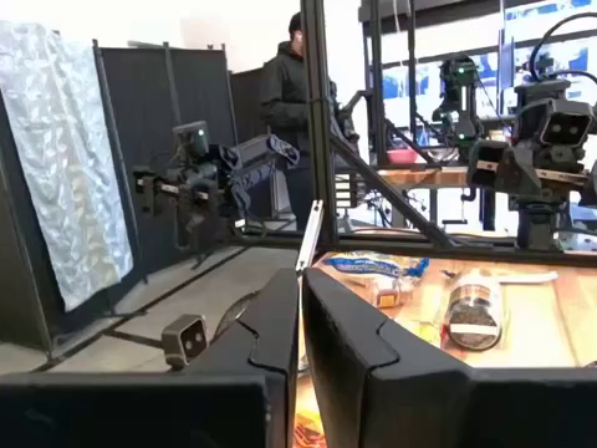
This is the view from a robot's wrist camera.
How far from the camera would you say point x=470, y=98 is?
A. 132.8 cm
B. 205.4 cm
B
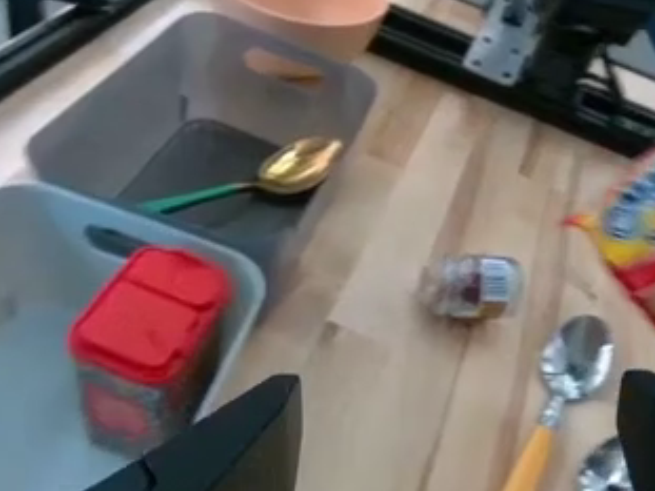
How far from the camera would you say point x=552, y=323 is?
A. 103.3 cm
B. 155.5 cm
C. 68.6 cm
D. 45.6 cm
D
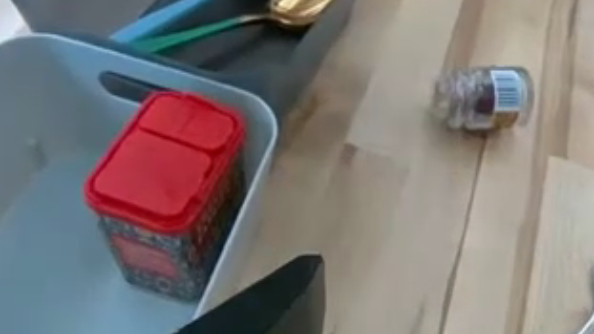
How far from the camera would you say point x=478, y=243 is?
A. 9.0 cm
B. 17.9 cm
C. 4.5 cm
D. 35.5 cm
D
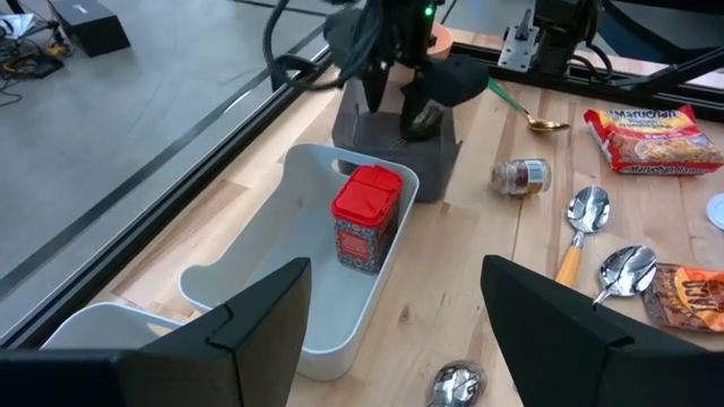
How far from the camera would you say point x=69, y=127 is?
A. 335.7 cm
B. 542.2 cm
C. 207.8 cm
C
